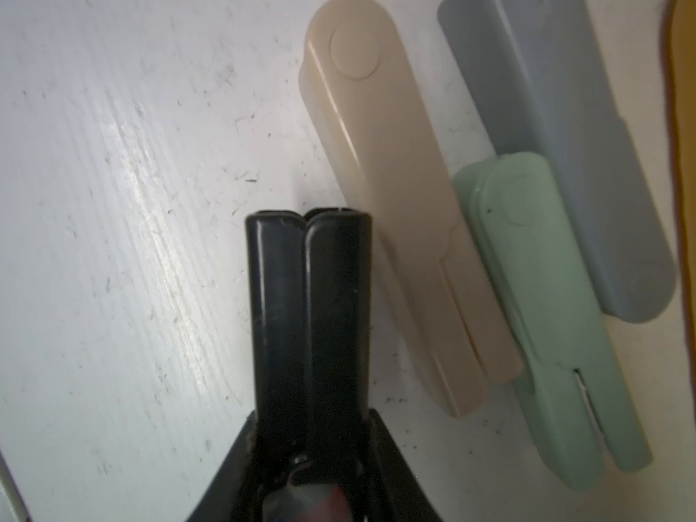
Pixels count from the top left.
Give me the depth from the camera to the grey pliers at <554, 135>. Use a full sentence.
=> Along the camera's viewing axis, the grey pliers at <554, 135> is 10.1 cm out.
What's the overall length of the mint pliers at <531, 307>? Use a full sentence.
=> The longest visible dimension of the mint pliers at <531, 307> is 13.6 cm.
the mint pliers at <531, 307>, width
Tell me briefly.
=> For the mint pliers at <531, 307>, the width is 3.3 cm.
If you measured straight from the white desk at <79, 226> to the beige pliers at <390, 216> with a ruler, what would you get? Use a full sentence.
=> distance from the white desk at <79, 226> to the beige pliers at <390, 216> is roughly 11.3 cm
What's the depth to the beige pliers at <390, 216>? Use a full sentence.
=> The distance between the lens and the beige pliers at <390, 216> is 9.7 cm.
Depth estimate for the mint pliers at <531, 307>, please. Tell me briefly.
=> The mint pliers at <531, 307> sits 10.9 cm from the camera.
